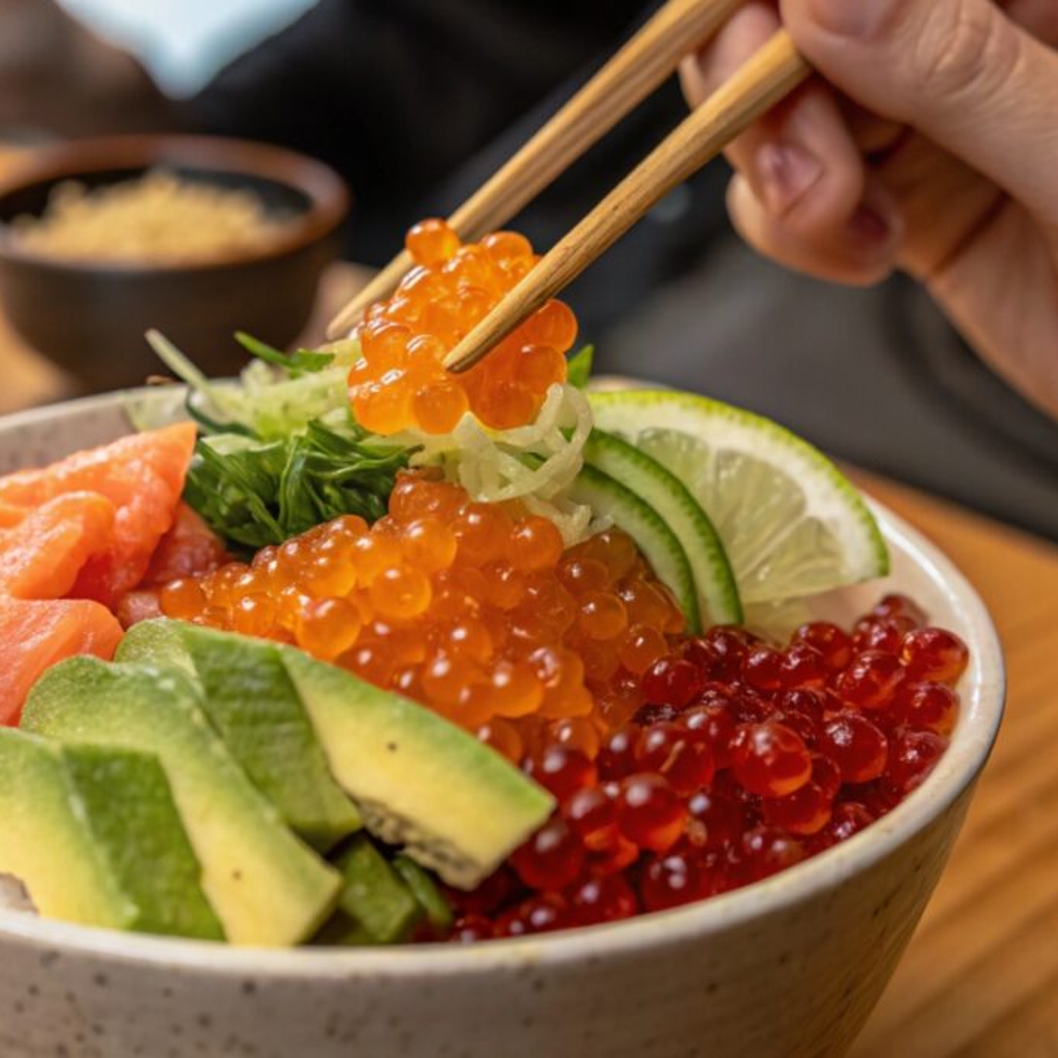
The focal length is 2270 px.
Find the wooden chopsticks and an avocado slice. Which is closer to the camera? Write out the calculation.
Wooden chopsticks: at (645, 189), depth ≈ 31.5 cm
Avocado slice: at (203, 793), depth ≈ 26.4 cm
Depths: 26.4 < 31.5
Answer: avocado slice
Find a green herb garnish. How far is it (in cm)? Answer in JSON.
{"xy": [288, 482], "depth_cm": 31.1}
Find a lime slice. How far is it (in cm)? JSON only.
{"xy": [756, 491], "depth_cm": 33.4}
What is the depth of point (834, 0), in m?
0.34
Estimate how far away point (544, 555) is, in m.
0.29
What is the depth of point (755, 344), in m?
0.69
